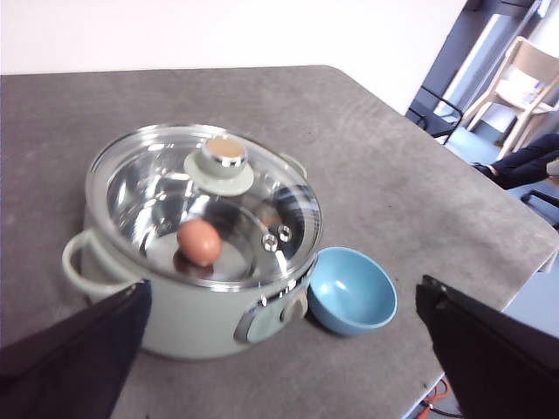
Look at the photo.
Still short of the egg after the jaws advance 60 centimetres straight ahead?
No.
How much more must the gripper move forward for its fingers to be level with the lid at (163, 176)? Don't use digits.
Thirty-three centimetres.
Tell me how much farther the gripper must advance to line up with the blue bowl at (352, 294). Don't use digits.
Thirty-four centimetres.
Must the jaws be moved left so they line up with the lid?
Yes.
